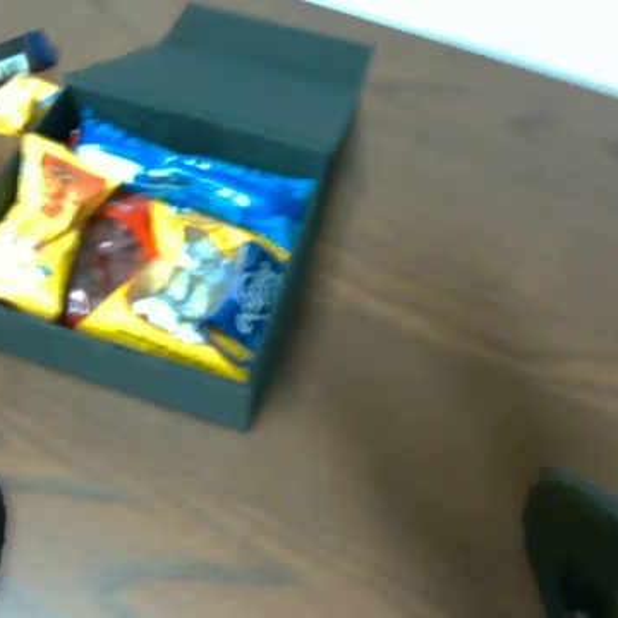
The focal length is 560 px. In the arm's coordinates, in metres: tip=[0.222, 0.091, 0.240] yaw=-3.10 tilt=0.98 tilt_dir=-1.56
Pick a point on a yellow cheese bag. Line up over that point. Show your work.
Yellow cheese bag: pixel (186, 315)
Spot straight below the gripper: (240, 604)
Offset right in the image ~ -0.037 m
Offset up in the image ~ 0.150 m
Image right, in the arm's axes = (cos(yaw), sin(yaw)) = (cos(-3.10), sin(-3.10)) = (-0.999, -0.042)
Image up, in the arm's axes = (-sin(yaw), cos(yaw)) = (0.042, -0.999)
Move = offset right * image right + offset up * image up = -0.037 * (-0.999, -0.042) + 0.150 * (0.042, -0.999) = (0.043, -0.148) m
Goal = tip + move = (0.222, 0.091) + (0.043, -0.148) = (0.265, -0.057) m
Length of the move = sqrt(0.043**2 + (-0.148)**2) = 0.154 m
Lined up before the move (within 0.02 m)? 0.154 >= 0.02, so no
